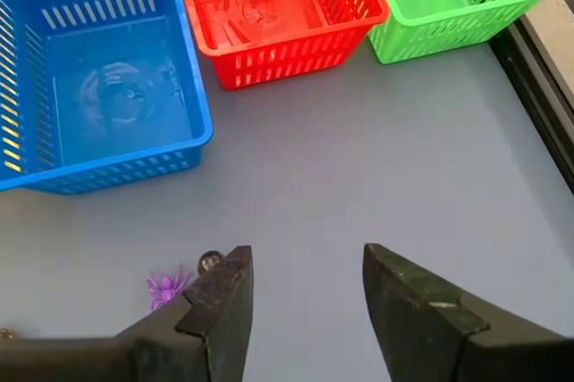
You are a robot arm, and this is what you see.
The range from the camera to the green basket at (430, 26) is 22.5 centimeters.
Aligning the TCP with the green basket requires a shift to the right.
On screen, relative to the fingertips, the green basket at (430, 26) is higher.
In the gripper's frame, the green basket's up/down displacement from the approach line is 7.9 centimeters up.
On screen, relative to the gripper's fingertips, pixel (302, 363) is lower.
